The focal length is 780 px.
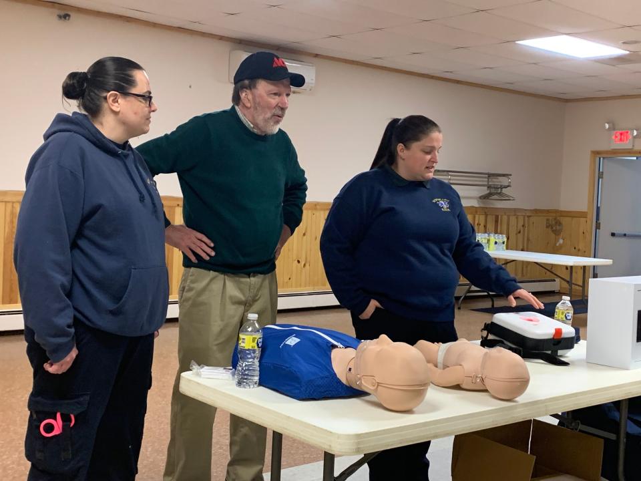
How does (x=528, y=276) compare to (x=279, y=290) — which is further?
(x=528, y=276)

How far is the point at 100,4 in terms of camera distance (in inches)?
239

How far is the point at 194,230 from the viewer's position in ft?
9.24

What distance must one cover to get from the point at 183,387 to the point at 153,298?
0.27 meters

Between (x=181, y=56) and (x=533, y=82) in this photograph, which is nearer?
(x=181, y=56)

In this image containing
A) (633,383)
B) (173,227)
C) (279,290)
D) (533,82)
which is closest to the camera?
(633,383)

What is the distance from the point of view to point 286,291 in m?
7.92

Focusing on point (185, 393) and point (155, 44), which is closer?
point (185, 393)

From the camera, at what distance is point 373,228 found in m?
2.84

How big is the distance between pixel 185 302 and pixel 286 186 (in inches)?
24.4

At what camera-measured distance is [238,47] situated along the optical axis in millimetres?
7258

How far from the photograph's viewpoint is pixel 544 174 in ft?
34.9

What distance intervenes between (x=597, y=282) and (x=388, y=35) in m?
4.69

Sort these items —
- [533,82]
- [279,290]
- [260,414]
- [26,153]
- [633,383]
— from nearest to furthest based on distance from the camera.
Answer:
[260,414]
[633,383]
[26,153]
[279,290]
[533,82]

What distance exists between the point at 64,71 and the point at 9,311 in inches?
76.9

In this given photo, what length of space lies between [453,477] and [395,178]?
1072 millimetres

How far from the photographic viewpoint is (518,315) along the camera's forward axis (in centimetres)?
265

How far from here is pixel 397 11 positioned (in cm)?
594

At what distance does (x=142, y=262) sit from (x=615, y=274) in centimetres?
942

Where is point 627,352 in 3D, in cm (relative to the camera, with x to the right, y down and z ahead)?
(99, 36, 251)

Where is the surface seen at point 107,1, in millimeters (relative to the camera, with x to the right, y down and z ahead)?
(-1618, -1815, 5930)

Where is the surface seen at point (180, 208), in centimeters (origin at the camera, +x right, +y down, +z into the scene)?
(-126, -29, 705)

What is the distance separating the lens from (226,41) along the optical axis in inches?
283
